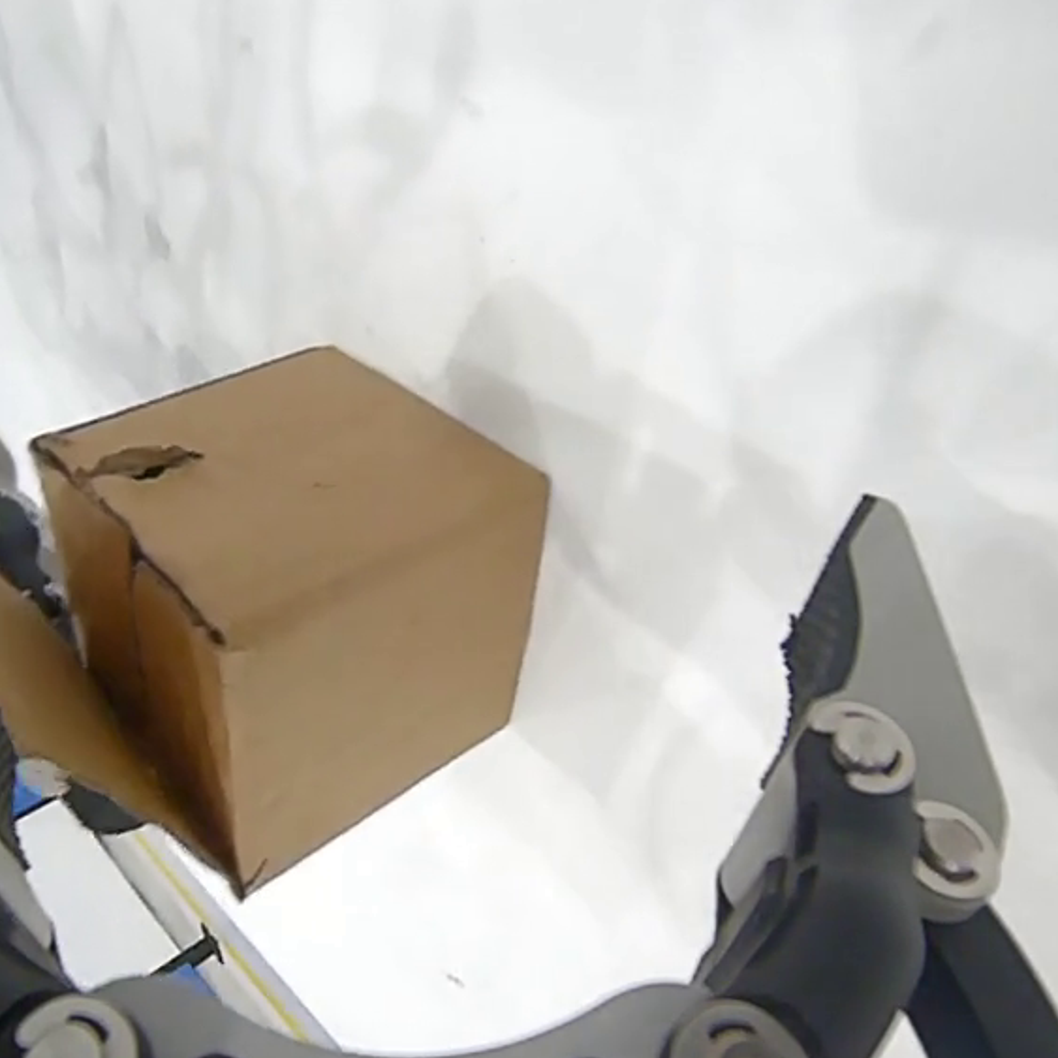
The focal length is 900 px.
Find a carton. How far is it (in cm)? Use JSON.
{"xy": [395, 517], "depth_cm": 17.6}
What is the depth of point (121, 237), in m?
0.33
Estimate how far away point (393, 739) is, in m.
0.20
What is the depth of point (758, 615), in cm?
16.1
